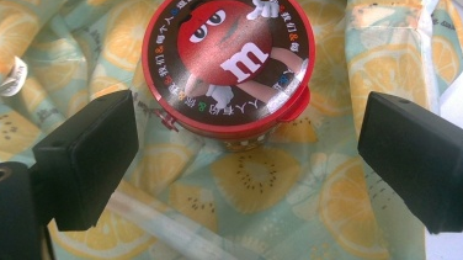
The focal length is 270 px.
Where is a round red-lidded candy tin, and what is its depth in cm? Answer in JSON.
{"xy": [229, 53], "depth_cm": 9.5}
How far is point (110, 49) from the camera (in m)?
0.169
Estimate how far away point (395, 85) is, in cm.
11.5
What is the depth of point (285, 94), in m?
0.092
